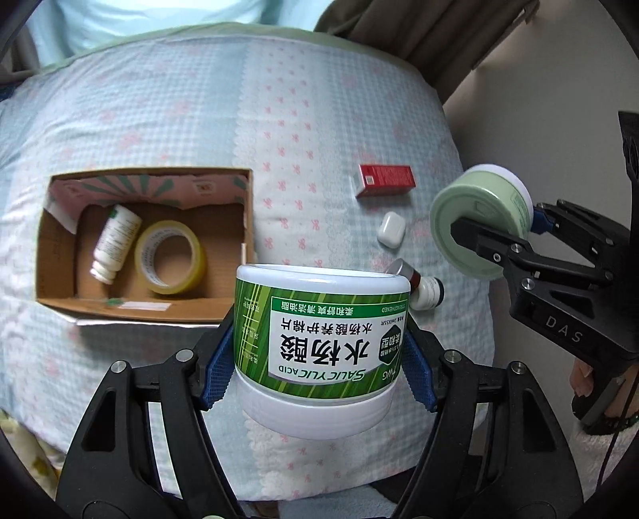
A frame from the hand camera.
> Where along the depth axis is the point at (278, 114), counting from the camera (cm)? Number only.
39.4
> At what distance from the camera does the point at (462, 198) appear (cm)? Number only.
12.6
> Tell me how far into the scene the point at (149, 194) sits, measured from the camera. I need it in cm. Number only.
27.3
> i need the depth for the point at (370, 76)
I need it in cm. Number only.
48.4
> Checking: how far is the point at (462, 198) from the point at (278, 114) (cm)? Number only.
37.5
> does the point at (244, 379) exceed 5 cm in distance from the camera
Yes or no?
Yes
